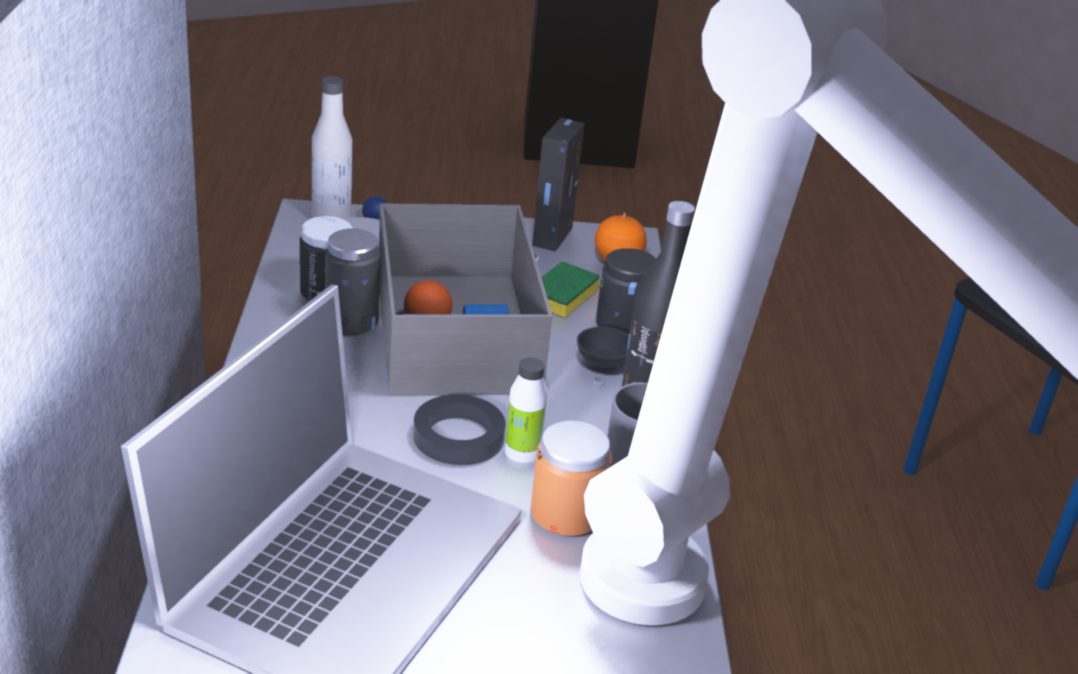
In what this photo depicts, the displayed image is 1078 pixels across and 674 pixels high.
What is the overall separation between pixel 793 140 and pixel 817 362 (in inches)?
84.58

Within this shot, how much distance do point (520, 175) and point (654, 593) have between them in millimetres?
2619

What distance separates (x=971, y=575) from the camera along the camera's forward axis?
2.579 m

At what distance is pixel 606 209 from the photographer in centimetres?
375.6

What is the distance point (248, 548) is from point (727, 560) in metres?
1.335

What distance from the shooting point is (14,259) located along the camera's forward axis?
1.314 m

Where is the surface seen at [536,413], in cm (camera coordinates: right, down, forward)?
(-0.2, 9.0, 156.6)

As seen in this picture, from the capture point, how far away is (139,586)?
6.371ft

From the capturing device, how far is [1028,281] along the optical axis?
0.968 meters

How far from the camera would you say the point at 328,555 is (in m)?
1.417

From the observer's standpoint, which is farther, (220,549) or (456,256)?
(456,256)

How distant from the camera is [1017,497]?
9.196ft

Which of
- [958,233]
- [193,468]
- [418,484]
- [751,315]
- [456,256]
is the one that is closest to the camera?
[958,233]

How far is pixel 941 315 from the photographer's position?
134.70 inches

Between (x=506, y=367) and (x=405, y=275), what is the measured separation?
317 mm

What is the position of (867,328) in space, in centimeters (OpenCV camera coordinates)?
(82.2, -2.0, 333.1)

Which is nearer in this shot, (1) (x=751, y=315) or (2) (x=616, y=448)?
(1) (x=751, y=315)
